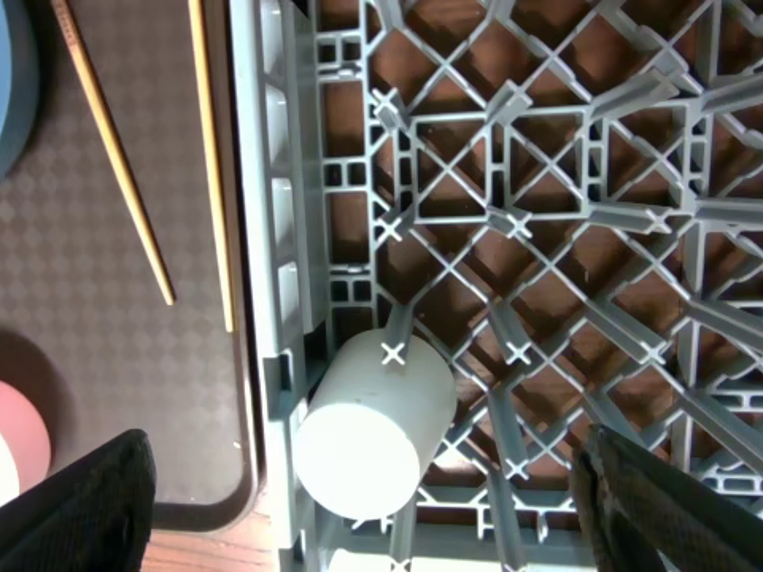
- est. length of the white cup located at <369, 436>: 9.4 cm.
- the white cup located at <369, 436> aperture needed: 6.2 cm.
